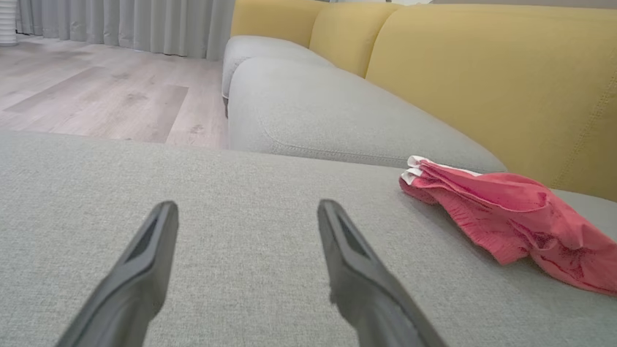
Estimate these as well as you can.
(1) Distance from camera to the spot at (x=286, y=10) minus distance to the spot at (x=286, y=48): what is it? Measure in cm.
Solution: Around 68.3cm deeper.
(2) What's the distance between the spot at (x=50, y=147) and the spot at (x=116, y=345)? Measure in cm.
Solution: 42.5cm or so.
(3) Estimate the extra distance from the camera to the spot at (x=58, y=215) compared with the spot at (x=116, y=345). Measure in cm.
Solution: The spot at (x=58, y=215) is farther by 20.2cm.
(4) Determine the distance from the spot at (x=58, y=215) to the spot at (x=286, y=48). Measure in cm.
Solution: About 199.5cm.
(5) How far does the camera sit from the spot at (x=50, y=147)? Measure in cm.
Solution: It's about 38.0cm away.
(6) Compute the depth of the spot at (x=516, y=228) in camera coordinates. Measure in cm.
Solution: 32.8cm or so.
